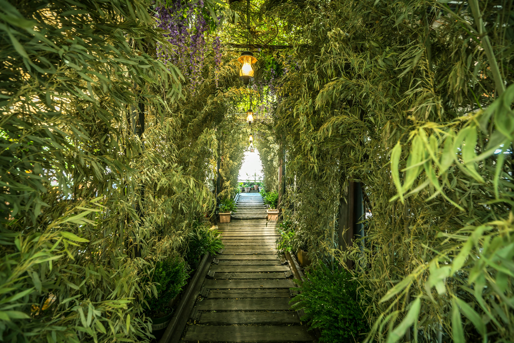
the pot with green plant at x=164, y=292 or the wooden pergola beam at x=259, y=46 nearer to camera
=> pot with green plant
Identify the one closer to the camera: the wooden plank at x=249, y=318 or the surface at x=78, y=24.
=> surface at x=78, y=24
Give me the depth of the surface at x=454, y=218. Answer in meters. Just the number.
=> 1.28
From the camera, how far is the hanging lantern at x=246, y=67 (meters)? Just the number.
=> 3.09
